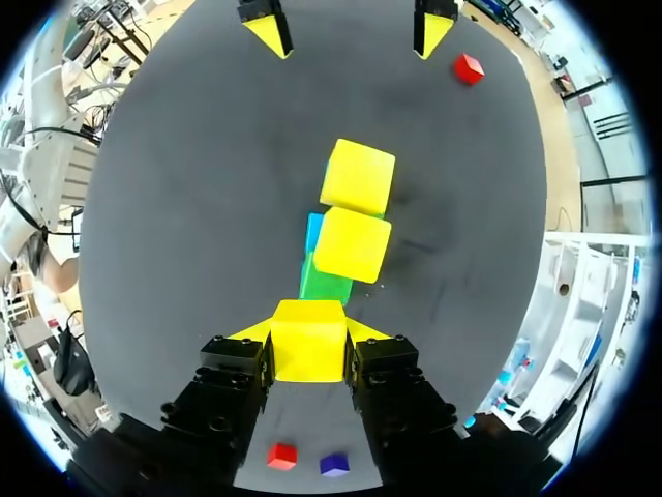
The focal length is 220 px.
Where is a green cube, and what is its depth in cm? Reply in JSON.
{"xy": [318, 285], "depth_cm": 12.9}
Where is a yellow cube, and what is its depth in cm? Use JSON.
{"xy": [359, 170], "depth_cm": 9.8}
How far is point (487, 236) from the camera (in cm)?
19.4
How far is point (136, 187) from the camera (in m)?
0.176
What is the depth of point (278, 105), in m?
0.179
